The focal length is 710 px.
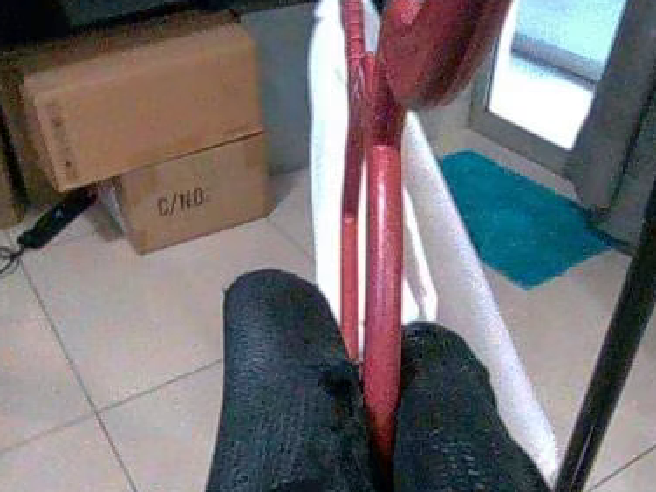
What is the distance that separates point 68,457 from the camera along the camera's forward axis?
1.045 metres

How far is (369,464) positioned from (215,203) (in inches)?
55.51

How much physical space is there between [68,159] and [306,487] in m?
1.330

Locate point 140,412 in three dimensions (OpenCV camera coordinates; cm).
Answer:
(-30.1, 26.8, 110.5)

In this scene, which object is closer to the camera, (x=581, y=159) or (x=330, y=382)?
(x=330, y=382)

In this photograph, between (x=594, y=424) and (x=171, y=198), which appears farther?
(x=171, y=198)

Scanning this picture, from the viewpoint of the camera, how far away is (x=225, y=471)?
6.5 centimetres

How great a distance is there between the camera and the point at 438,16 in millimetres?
65

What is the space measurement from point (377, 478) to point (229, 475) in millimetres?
14

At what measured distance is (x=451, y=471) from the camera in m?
0.062

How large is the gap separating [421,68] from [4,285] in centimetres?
147.7

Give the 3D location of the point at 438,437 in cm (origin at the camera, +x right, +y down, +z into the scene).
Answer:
(1.0, 1.8, 6.5)

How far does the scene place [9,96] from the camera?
1388 millimetres

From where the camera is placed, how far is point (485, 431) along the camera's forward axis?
68 millimetres

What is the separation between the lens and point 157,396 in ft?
3.702

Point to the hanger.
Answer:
[377,182]

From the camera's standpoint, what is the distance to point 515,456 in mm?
70

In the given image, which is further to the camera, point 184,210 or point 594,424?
point 184,210
